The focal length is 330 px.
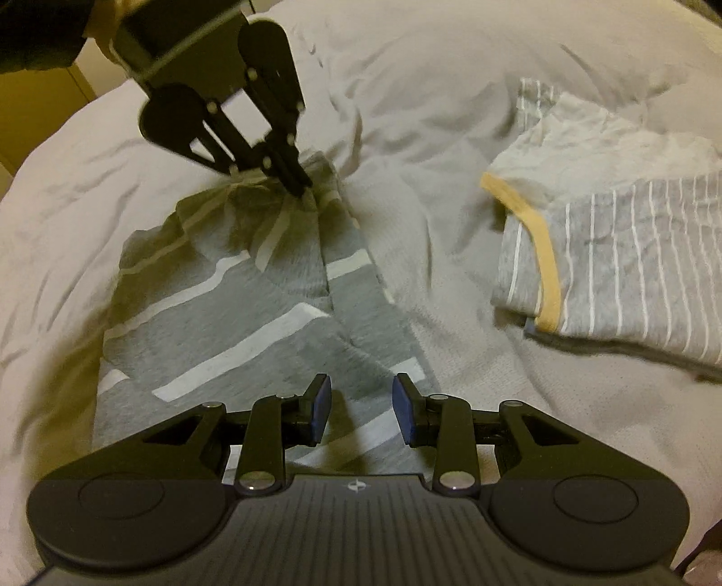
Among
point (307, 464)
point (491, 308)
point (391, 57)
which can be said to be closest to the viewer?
point (307, 464)

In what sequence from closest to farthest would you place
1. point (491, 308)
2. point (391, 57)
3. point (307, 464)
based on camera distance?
point (307, 464) < point (491, 308) < point (391, 57)

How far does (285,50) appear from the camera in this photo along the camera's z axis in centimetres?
16.5

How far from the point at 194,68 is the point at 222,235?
0.414 feet

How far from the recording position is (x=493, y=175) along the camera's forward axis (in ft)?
0.654

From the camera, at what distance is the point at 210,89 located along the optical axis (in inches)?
6.41

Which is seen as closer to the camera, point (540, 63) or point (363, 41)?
point (540, 63)

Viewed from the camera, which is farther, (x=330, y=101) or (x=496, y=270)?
(x=330, y=101)

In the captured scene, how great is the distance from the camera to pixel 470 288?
19.1 cm

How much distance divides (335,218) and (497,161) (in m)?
0.124

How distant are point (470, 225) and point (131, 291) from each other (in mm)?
268

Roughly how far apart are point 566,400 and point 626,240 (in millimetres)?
103

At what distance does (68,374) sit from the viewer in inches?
8.94

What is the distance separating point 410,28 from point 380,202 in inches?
10.91

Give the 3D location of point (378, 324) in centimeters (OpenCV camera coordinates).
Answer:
(1.3, 1.0, 18.6)

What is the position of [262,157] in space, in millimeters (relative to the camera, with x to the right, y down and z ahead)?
(-66, -107, 218)

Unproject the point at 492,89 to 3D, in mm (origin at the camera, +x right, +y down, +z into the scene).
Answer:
(127, -201, 247)

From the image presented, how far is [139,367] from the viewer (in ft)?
0.635

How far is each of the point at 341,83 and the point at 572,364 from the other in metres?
0.354

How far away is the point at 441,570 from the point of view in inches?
1.43

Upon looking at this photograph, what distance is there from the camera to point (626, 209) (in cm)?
15.8

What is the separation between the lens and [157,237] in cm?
26.0
